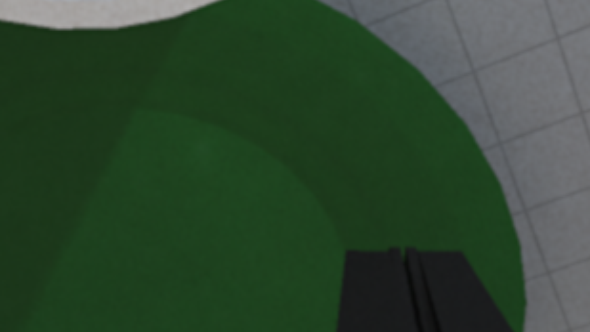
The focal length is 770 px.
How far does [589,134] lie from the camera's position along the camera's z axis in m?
0.186

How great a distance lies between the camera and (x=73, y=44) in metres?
0.166

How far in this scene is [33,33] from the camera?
0.536ft

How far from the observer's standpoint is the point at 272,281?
0.661ft

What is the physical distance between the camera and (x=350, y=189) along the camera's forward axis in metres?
0.185

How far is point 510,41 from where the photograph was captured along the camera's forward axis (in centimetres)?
17.6

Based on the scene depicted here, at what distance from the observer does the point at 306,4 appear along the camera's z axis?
15.4 cm
